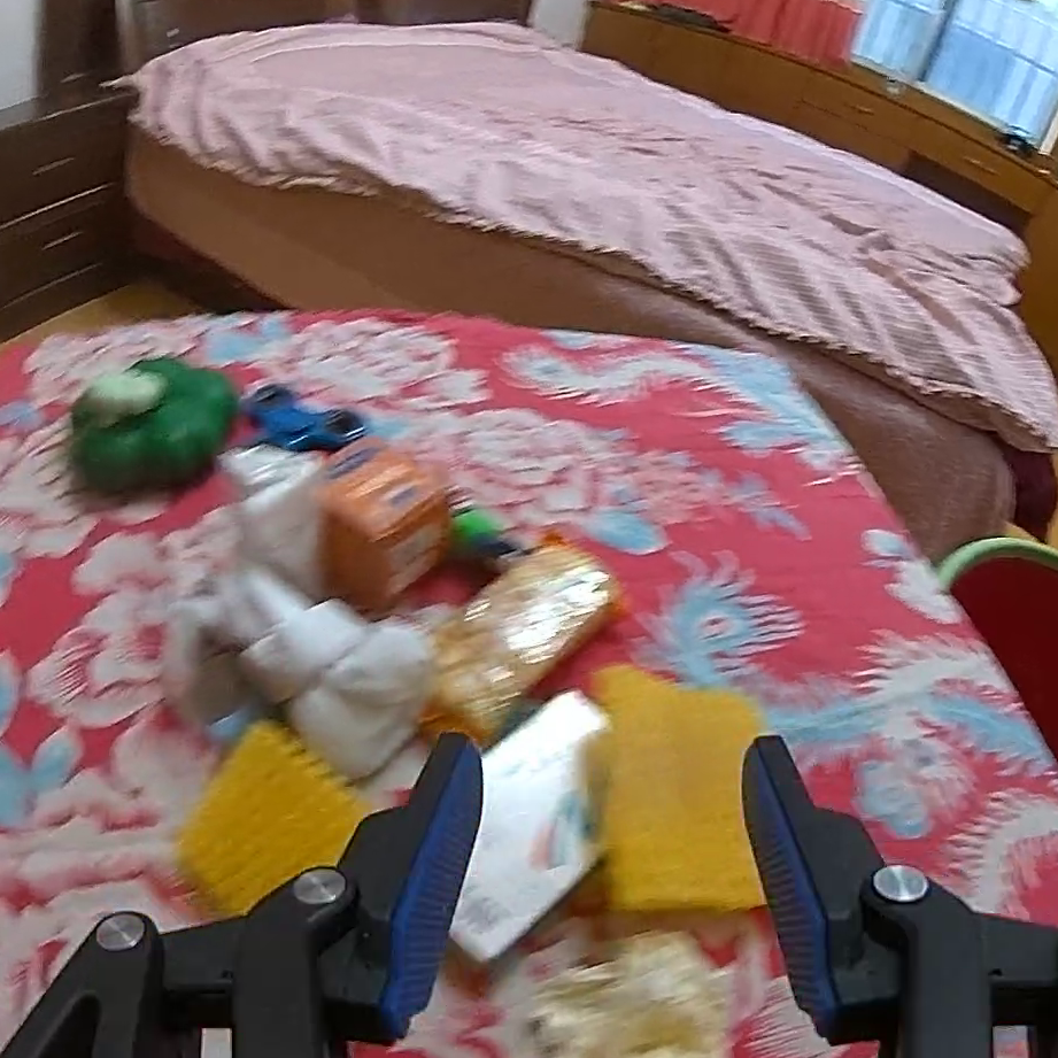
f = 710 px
If something struck the red floral cloth at (56, 616) on its right as seen in the photo, would the red floral cloth at (56, 616) move toward the middle or the edge of the frame?
the edge
With a gradient filter shading the lower part of the frame, which of the green pumpkin-shaped toy or the crumpled pale paper wad receives heavier shading?
the crumpled pale paper wad
From the camera's spot, on which side of the green pumpkin-shaped toy should I tell someone to look for the white card at (533, 823), right or left?
right
Sweeping your eyes across this photo in one direction, from which side, right or left, should you start so that the green pumpkin-shaped toy is seen before the crumpled pale paper wad?
left
